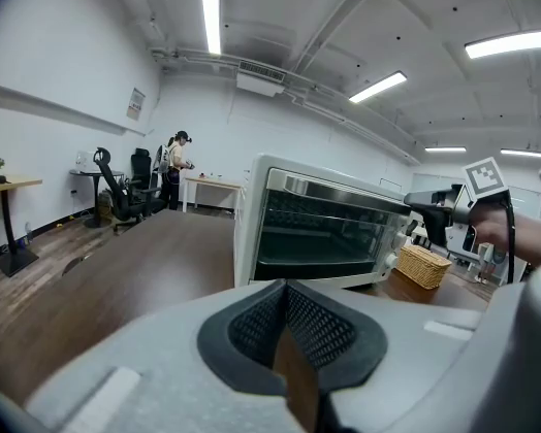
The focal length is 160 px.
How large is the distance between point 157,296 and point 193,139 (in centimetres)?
370.8

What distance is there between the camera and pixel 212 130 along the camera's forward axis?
3.114 meters

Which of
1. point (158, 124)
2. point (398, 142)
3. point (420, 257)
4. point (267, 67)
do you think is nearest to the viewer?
point (420, 257)

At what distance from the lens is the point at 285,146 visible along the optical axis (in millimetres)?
3564

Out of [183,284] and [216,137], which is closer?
[183,284]

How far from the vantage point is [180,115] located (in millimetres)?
2854

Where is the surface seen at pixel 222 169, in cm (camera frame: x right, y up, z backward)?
(-110.5, 105.9, -340.6)

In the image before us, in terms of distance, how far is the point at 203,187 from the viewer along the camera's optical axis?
348.9 centimetres

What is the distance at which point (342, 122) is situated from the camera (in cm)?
331.0

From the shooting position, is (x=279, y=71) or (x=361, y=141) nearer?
(x=279, y=71)

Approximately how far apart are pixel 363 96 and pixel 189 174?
3.924 m

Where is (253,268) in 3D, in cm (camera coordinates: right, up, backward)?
(-3.0, -9.0, -26.3)

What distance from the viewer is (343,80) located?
2.594 m

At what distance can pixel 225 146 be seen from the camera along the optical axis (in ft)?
10.764

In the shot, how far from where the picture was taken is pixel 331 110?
2992 mm

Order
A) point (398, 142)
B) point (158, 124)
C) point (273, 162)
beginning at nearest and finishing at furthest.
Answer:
point (273, 162) < point (158, 124) < point (398, 142)

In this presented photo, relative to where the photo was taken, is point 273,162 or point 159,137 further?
point 159,137

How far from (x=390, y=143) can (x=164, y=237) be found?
5.541m

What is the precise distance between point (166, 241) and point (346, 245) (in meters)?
0.539

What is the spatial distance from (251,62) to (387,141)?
4195 mm

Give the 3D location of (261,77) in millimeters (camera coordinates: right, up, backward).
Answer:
(-228, 2722, -2419)

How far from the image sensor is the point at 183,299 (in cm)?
25.2

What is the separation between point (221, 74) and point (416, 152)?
688.4cm
